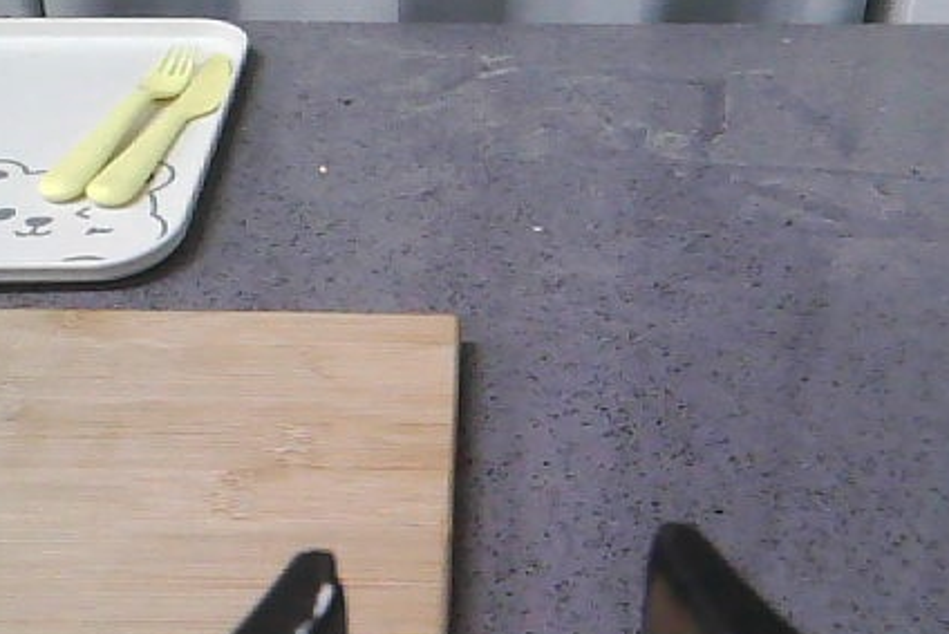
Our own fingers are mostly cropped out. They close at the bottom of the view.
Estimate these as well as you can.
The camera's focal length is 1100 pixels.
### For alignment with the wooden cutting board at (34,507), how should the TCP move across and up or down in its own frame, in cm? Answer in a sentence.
The alignment correction needed for the wooden cutting board at (34,507) in the end effector's frame is 14.3 centimeters to the left and 10.3 centimeters down.

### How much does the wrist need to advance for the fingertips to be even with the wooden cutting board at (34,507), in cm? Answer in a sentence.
Only counting the approach direction, the wooden cutting board at (34,507) is forward of the fingertip plane by 20.1 centimeters.

